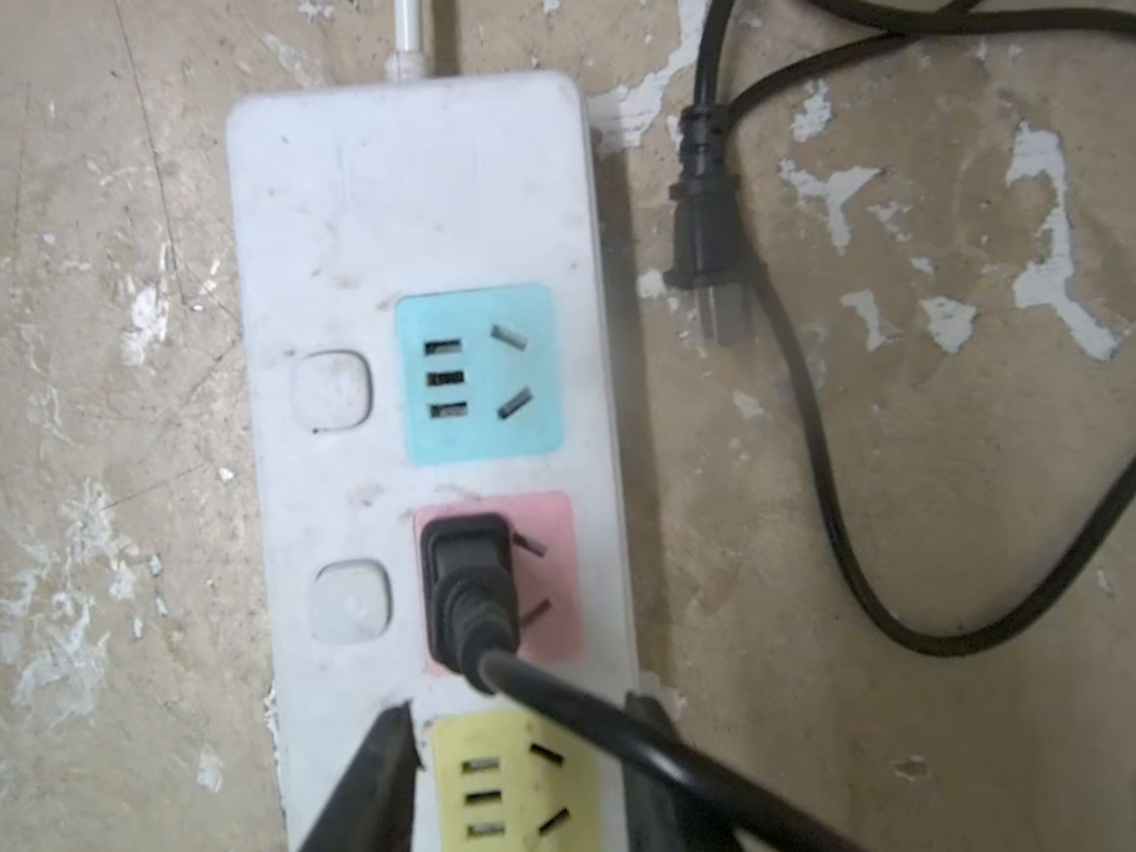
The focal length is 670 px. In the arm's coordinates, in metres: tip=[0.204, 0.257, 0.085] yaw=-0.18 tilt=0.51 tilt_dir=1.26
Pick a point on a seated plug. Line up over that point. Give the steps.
Seated plug: at (462, 586)
Going straight down, the gripper lands at: (500, 626)
Error right in the image ≈ -0.009 m
Error up in the image ≈ 0.014 m
Image right, in the arm's axes = (cos(yaw), sin(yaw)) = (cos(-0.18), sin(-0.18)) = (0.984, -0.179)
Image up, in the arm's axes = (-sin(yaw), cos(yaw)) = (0.179, 0.984)
Move = error right × image right + error up × image up = -0.009 × (0.984, -0.179) + 0.014 × (0.179, 0.984) = (-0.006, 0.015) m
Target = tip + move = (0.204, 0.257) + (-0.006, 0.015) = (0.198, 0.272) m
Length of the move = √((-0.006)² + 0.015²) = 0.016 m
Lined up already (within 0.02 m)? 0.016 < 0.02, so yes
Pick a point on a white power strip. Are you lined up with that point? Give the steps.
White power strip: at (410, 178)
Going straight down, the gripper lands at: (500, 626)
Error right in the image ≈ -0.021 m
Error up in the image ≈ 0.089 m
Image right, in the arm's axes = (cos(yaw), sin(yaw)) = (cos(-0.18), sin(-0.18)) = (0.984, -0.179)
Image up, in the arm's axes = (-sin(yaw), cos(yaw)) = (0.179, 0.984)
Move = error right × image right + error up × image up = -0.021 × (0.984, -0.179) + 0.089 × (0.179, 0.984) = (-0.005, 0.091) m
Target = tip + move = (0.204, 0.257) + (-0.005, 0.091) = (0.199, 0.348) m
Length of the move = √((-0.005)² + 0.091²) = 0.091 m
Lined up (within 0.02 m)? 0.091 ≥ 0.02, so no
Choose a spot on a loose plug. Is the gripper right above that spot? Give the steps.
Loose plug: at (707, 231)
Going straight down, the gripper lands at: (500, 626)
Error right in the image ≈ 0.045 m
Error up in the image ≈ 0.080 m
Image right, in the arm's axes = (cos(yaw), sin(yaw)) = (cos(-0.18), sin(-0.18)) = (0.984, -0.179)
Image up, in the arm's axes = (-sin(yaw), cos(yaw)) = (0.179, 0.984)
Move = error right × image right + error up × image up = 0.045 × (0.984, -0.179) + 0.080 × (0.179, 0.984) = (0.059, 0.071) m
Target = tip + move = (0.204, 0.257) + (0.059, 0.071) = (0.263, 0.328) m
Length of the move = √(0.059² + 0.071²) = 0.092 m
Lined up (within 0.02 m)? 0.092 ≥ 0.02, so no
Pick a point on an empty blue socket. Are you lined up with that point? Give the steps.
Empty blue socket: at (477, 371)
Going straight down, the gripper lands at: (500, 626)
Error right in the image ≈ -0.006 m
Error up in the image ≈ 0.050 m
Image right, in the arm's axes = (cos(yaw), sin(yaw)) = (cos(-0.18), sin(-0.18)) = (0.984, -0.179)
Image up, in the arm's axes = (-sin(yaw), cos(yaw)) = (0.179, 0.984)
Move = error right × image right + error up × image up = -0.006 × (0.984, -0.179) + 0.050 × (0.179, 0.984) = (0.003, 0.050) m
Target = tip + move = (0.204, 0.257) + (0.003, 0.050) = (0.207, 0.307) m
Length of the move = √(0.003² + 0.050²) = 0.050 m
Lined up (within 0.02 m)? 0.050 ≥ 0.02, so no
